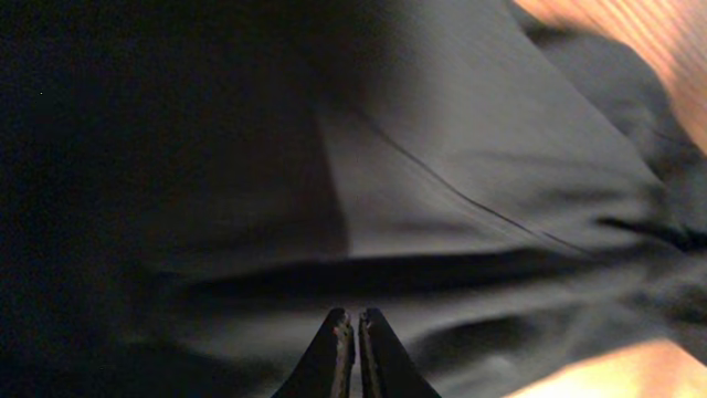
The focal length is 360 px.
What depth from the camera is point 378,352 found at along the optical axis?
0.07 metres

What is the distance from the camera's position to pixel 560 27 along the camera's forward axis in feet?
0.56

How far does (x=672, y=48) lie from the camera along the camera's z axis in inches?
8.91

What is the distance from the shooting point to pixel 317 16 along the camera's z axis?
114 millimetres

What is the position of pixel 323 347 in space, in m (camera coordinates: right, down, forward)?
(-0.006, 0.029, 0.069)

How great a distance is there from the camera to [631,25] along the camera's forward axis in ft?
0.65

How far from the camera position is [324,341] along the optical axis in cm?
7.2

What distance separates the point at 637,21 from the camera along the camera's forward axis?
20.0cm

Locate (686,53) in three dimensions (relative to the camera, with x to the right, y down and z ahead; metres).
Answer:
(0.221, -0.098, 0.237)

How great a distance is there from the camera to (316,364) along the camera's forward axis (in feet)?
0.21

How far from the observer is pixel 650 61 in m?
0.22
